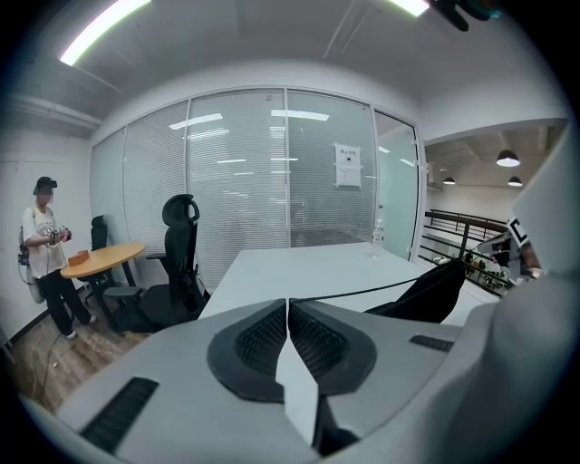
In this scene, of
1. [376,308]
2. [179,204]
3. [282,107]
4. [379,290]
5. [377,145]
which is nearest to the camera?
[376,308]

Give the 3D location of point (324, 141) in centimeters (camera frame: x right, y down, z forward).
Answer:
(39.0, -96.9, 127.1)

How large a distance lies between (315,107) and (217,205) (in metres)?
1.500

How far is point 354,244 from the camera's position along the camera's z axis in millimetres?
994

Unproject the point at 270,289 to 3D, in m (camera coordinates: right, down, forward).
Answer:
(-0.067, 0.215, 0.491)

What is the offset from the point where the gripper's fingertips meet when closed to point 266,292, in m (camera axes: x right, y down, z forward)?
(-0.086, 0.165, 0.363)

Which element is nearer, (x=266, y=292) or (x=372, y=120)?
(x=266, y=292)

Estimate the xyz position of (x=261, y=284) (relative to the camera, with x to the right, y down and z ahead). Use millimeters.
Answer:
(-108, 208, 527)

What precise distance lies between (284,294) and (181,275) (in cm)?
63.2

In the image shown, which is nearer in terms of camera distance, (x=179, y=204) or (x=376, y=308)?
(x=376, y=308)

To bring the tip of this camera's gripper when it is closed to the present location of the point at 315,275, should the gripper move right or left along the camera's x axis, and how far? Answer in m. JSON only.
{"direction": "right", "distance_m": 0.114}

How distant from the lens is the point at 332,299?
417mm

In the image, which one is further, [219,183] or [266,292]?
[219,183]

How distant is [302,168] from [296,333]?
1431 millimetres

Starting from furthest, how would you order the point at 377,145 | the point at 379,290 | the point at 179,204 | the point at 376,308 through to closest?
the point at 377,145 → the point at 179,204 → the point at 379,290 → the point at 376,308

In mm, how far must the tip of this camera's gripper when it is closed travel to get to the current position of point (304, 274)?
514

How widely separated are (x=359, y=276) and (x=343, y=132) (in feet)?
5.011

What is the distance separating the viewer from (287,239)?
1454mm

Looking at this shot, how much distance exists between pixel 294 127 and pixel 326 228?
114.1cm

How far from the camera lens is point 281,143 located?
4.033 feet

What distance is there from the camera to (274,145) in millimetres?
1226

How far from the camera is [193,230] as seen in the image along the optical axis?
2.581 feet

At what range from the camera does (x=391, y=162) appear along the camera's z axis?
5.013 feet

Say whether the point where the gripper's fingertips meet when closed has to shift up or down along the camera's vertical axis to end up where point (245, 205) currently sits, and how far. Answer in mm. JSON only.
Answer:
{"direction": "up", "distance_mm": 329}

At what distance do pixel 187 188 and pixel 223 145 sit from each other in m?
0.576

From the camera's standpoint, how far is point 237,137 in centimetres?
116.3

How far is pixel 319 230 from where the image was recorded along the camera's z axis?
4.842 feet
